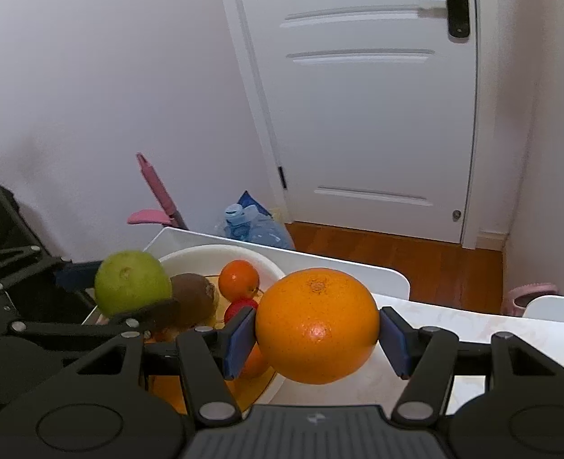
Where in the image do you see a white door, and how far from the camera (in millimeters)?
(368, 90), 1009 millimeters

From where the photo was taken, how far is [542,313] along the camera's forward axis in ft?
0.682

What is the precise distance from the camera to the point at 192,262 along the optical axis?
33.5cm

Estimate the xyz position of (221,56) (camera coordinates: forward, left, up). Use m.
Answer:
(1.050, 0.221, 0.598)

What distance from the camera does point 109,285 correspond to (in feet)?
0.579

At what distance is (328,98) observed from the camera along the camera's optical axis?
1096mm

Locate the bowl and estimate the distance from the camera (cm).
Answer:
[202,255], 33.4 cm

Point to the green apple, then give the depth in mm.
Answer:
(131,281), 179 mm

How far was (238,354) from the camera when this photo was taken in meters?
0.106

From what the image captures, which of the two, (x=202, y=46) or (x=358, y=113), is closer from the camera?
(x=202, y=46)

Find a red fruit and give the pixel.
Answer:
(238, 308)

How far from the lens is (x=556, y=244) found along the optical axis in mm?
548

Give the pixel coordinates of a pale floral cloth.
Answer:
[536, 343]

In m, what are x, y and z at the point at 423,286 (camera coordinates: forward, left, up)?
(1.162, -0.526, -0.211)

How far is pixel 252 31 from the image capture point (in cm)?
103.5

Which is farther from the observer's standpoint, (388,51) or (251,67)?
(251,67)

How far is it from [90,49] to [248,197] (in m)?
0.831

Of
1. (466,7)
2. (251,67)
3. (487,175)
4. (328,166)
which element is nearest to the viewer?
(466,7)

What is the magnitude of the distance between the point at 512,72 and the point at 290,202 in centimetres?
106.2

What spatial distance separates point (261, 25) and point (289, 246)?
0.756 meters

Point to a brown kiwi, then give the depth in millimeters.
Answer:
(193, 296), 288 millimeters

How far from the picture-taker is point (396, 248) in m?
1.324

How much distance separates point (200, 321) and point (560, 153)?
2.569 ft
